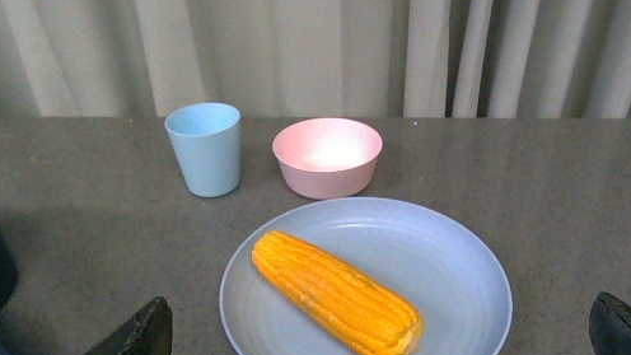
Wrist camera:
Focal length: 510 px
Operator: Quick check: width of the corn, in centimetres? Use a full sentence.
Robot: The width of the corn is 4.9 cm.
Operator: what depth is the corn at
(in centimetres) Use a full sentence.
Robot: The estimated depth of the corn from the camera is 35.0 cm.
